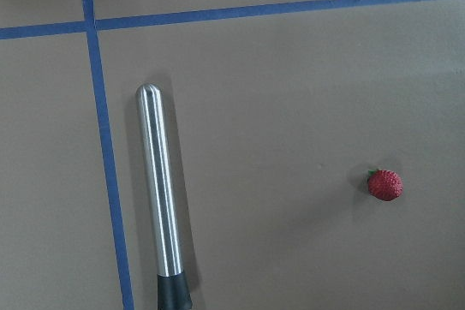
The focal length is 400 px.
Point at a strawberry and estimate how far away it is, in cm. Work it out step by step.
Pixel: (384, 182)
Endpoints: (384, 170), (384, 200)
Size in pixels = 200 - 170 = 30 px
Real size ≈ 2.9 cm
Distance = focal length · real size / size in pixels = 400 · 2.9 / 30 = 38.7 cm
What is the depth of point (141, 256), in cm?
37.4
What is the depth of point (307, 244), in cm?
39.9
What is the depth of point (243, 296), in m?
0.390
